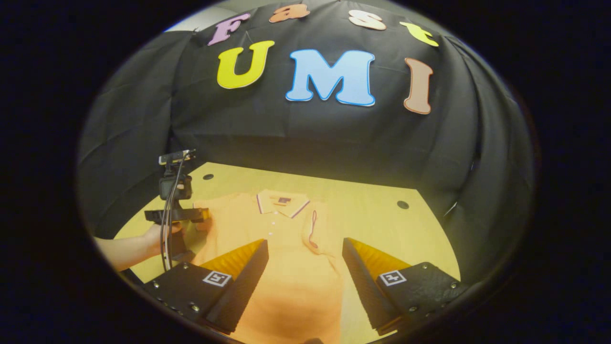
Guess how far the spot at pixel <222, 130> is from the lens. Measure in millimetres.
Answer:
634 mm.
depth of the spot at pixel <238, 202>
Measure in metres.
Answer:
0.449 m.
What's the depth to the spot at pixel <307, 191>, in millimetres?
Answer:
553 mm.
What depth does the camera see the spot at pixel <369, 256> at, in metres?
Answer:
0.103 m.
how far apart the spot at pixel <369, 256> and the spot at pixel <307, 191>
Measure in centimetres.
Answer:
45.2 cm.
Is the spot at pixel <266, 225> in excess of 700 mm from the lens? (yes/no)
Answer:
No.
